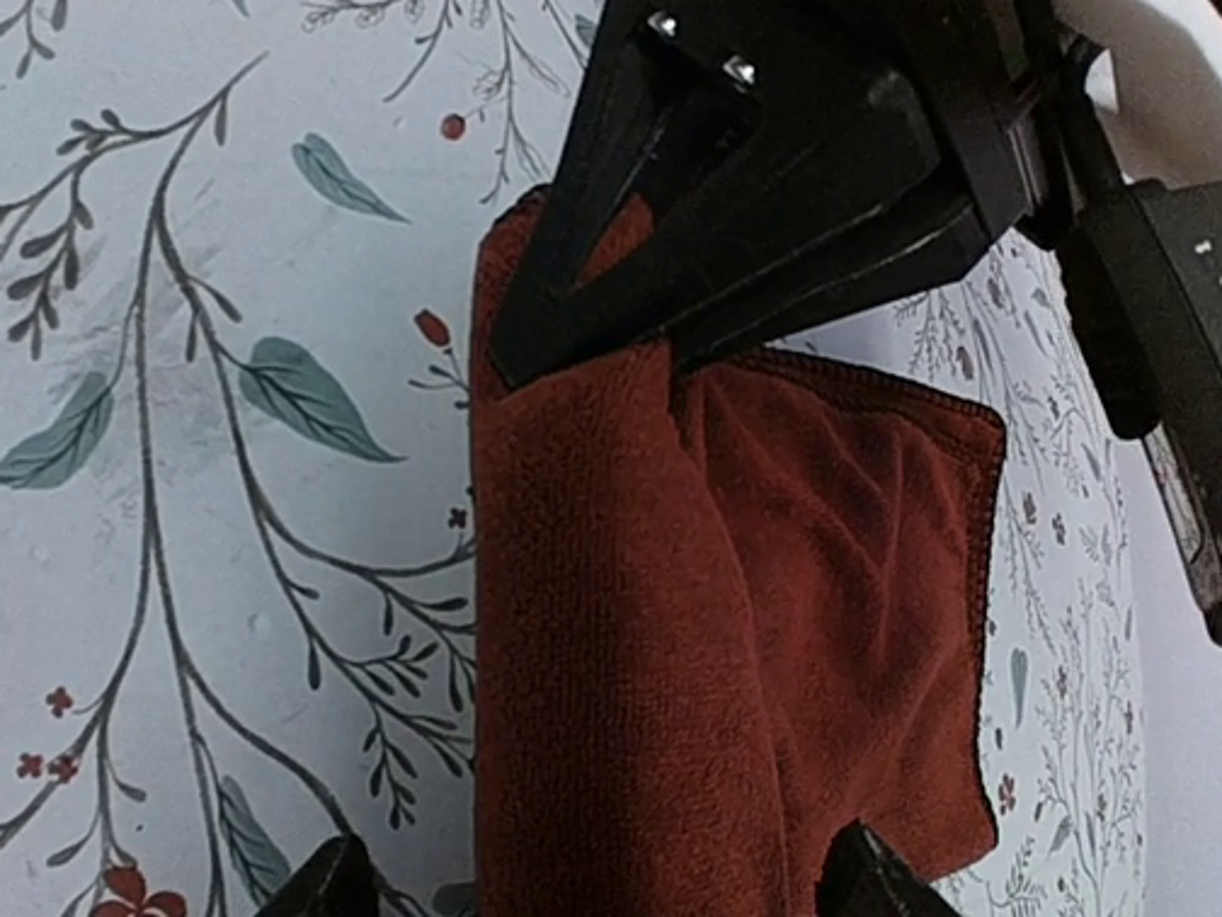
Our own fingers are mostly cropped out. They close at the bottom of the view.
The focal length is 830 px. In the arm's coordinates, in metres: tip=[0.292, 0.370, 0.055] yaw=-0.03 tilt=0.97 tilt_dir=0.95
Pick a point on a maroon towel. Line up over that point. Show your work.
Maroon towel: pixel (830, 481)
Going straight down, the gripper lands at: (567, 865)
Offset right in the image ≈ 0.101 m
Offset up in the image ≈ 0.074 m
Image right, in the arm's axes = (cos(yaw), sin(yaw)) = (cos(-0.03), sin(-0.03)) = (1.000, -0.030)
Image up, in the arm's axes = (-sin(yaw), cos(yaw)) = (0.030, 1.000)
Move = offset right × image right + offset up × image up = 0.101 × (1.000, -0.030) + 0.074 × (0.030, 1.000) = (0.103, 0.071) m
New position = tip + move = (0.292, 0.370) + (0.103, 0.071) = (0.395, 0.441) m
Distance to move = √(0.103² + 0.071²) = 0.125 m
Lined up before moving (within 0.02 m)? 0.125 ≥ 0.02, so no
